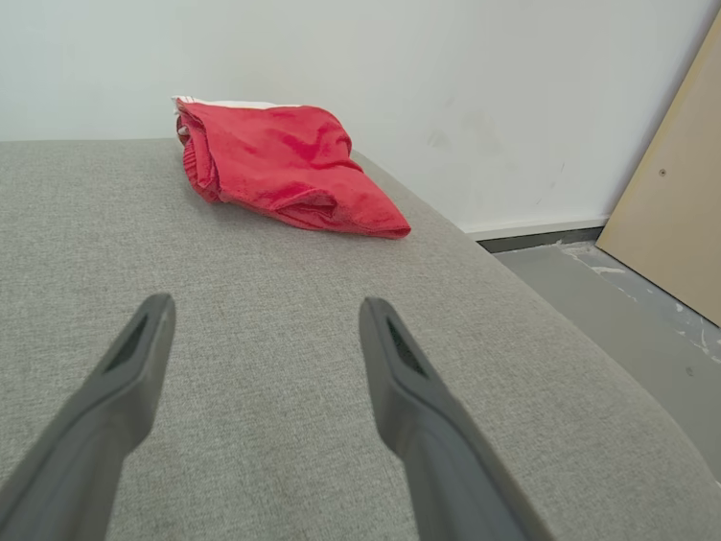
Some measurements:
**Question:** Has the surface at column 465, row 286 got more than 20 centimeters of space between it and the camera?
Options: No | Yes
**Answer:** Yes

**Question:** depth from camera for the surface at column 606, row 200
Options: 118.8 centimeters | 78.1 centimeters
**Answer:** 118.8 centimeters

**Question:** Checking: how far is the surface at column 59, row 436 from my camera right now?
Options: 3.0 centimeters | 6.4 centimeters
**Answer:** 6.4 centimeters

